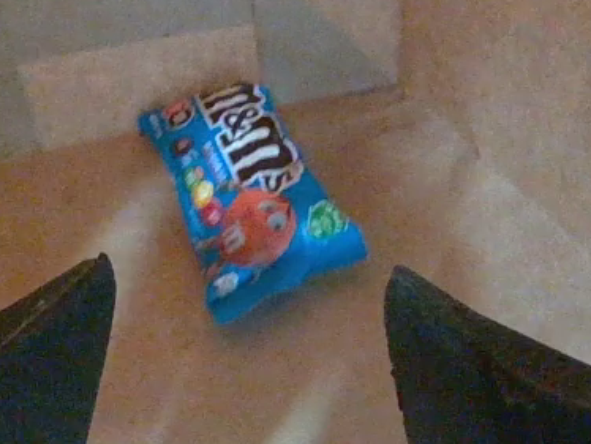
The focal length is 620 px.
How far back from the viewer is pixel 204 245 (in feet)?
0.82

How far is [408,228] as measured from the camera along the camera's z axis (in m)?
0.27

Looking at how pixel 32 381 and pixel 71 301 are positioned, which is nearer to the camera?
pixel 32 381

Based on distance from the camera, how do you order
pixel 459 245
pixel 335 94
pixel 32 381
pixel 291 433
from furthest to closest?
pixel 335 94
pixel 459 245
pixel 291 433
pixel 32 381

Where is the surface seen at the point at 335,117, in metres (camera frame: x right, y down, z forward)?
(0.020, -0.052, 0.308)

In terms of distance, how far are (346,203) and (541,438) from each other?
0.20 m

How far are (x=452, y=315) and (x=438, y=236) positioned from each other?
15.9 centimetres

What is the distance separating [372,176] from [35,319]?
203mm

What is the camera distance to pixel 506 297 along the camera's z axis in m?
0.25

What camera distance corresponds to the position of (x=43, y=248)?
0.25 meters

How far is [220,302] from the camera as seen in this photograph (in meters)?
0.24

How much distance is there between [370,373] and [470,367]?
0.446ft

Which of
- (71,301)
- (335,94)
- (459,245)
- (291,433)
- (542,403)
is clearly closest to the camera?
(542,403)

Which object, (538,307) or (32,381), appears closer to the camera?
(32,381)

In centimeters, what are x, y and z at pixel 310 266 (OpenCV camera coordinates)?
(0.6, 1.7, 24.1)

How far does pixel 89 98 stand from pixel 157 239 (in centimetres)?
8.8

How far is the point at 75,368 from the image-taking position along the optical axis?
122 mm

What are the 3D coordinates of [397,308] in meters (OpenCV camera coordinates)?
(0.023, 0.020, 0.143)

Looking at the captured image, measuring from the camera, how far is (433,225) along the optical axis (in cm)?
27.0

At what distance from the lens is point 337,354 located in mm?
232

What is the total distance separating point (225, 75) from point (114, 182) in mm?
83

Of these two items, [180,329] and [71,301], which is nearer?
[71,301]

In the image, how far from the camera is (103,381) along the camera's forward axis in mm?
219
